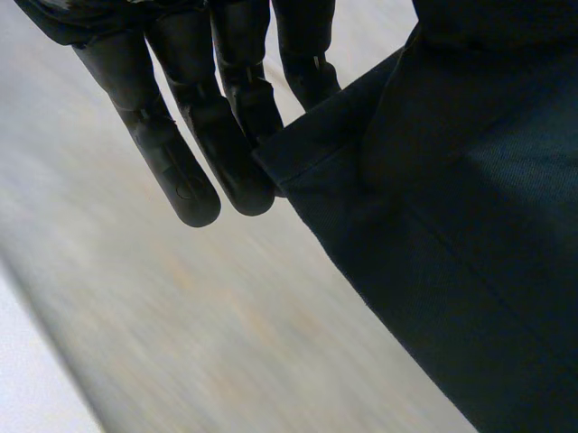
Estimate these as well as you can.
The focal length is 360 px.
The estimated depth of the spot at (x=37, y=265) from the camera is 55.7 cm.
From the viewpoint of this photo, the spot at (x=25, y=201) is 57.4 cm away.
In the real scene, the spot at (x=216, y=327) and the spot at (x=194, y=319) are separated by 3.5 cm, point to point.
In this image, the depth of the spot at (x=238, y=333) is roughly 51.8 cm.
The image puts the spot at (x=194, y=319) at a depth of 52.8 cm.
